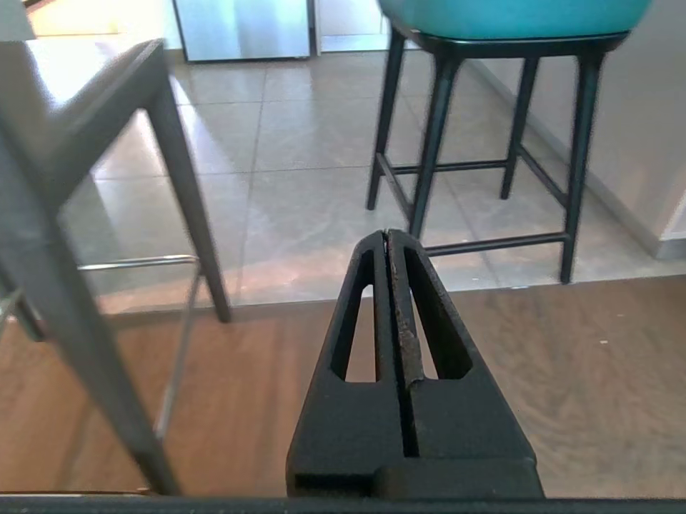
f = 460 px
depth from camera for point [361, 371]
Give it in feet. No need to be exact.
3

depth from camera for point [227, 371]
Give it in feet. No need to be exact.
3

depth from camera for point [346, 116]
Give it in feet. No need to be exact.
6

depth from camera for point [474, 214]
Give it in feet. No need to be exact.
4

depth from camera for point [234, 93]
Give it in feet. No need to be exact.
7

depth from camera for point [136, 250]
Give it in feet. No need to be exact.
4

Could you work out the distance between point [474, 214] and point [234, 93]? Give it in feet. No need to be exact.
4

From point [361, 371], how far is point [303, 215]? Give it in feet. No need to be exact.
2

